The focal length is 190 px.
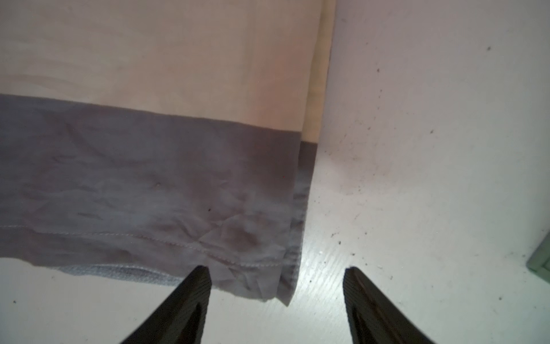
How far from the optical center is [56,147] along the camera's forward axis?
114 millimetres

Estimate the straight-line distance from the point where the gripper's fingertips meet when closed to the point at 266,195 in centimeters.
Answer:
4.0

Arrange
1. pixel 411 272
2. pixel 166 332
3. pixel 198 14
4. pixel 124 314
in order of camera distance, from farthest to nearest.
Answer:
pixel 124 314
pixel 411 272
pixel 198 14
pixel 166 332

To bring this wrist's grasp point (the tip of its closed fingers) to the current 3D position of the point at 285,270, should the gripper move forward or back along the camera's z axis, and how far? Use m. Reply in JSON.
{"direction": "forward", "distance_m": 0.033}

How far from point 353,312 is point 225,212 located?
0.079 metres

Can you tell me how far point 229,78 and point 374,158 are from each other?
9.7 centimetres

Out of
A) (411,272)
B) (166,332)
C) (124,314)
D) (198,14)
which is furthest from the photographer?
(124,314)

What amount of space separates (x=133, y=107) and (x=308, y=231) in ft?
0.426

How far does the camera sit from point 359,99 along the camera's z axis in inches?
4.46

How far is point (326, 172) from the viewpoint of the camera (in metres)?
0.124

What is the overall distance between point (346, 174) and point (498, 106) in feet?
0.299

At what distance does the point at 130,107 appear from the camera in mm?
110

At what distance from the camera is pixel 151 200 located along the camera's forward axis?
116mm

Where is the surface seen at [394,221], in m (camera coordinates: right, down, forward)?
(0.080, 0.032, 0.128)

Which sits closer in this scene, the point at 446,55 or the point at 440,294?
the point at 446,55

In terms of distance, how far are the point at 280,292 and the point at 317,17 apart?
0.157m

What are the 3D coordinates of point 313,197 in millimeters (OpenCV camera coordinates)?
(25, 17, 128)

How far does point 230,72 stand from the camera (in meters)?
0.105

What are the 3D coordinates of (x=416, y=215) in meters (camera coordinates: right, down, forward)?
(0.093, 0.028, 0.126)

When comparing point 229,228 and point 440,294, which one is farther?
point 440,294

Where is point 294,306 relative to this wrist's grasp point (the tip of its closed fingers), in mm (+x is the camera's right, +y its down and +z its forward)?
(15, 48, 53)

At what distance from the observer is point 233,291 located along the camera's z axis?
13.2cm

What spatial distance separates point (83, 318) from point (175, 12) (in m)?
0.237

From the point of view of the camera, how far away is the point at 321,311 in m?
0.148

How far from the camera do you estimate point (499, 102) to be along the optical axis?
0.358ft

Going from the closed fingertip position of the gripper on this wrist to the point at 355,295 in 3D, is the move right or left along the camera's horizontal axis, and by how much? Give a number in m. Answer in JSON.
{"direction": "right", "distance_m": 0.035}

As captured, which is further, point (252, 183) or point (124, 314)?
point (124, 314)
